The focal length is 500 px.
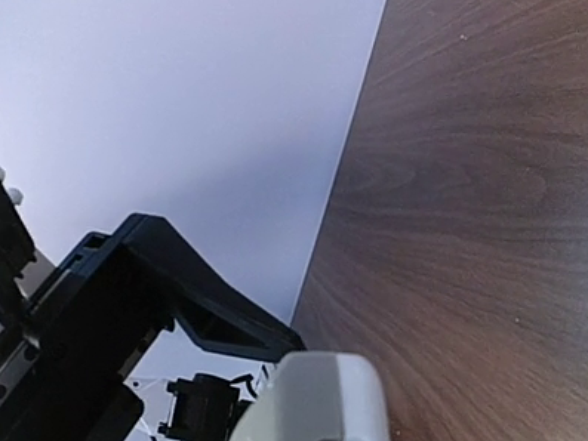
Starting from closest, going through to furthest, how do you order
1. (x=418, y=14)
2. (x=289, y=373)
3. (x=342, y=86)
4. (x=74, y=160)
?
(x=289, y=373) → (x=418, y=14) → (x=74, y=160) → (x=342, y=86)

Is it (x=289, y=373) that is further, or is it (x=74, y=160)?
(x=74, y=160)

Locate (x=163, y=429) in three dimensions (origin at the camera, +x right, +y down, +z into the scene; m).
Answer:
(-0.137, 0.220, 0.485)

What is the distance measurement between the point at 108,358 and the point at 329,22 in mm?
658

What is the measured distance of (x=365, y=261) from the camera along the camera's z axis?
51.4 cm

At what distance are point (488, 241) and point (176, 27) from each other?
56.3 centimetres

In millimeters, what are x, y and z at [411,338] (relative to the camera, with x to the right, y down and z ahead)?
(92, 92, 380)

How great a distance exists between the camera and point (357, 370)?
6.0 cm

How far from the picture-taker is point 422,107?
477 millimetres

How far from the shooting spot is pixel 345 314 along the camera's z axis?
52.2cm

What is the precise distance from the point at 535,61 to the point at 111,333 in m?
0.31

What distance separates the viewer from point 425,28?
522mm

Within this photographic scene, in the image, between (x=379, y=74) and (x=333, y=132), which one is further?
(x=333, y=132)

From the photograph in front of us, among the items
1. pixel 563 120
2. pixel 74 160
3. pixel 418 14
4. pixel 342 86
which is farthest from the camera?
pixel 342 86

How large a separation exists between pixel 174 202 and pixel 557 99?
551 mm

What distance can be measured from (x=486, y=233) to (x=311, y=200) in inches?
17.28

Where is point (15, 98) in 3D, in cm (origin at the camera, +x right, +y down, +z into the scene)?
(-41.2, -18.4, 65.3)

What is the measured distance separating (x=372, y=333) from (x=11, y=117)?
0.59 m

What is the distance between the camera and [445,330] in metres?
0.34

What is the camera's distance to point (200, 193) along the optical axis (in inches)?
28.23

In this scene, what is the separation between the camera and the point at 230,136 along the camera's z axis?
0.72 meters

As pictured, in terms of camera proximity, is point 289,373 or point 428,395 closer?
point 289,373

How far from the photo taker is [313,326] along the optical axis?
2.018 feet
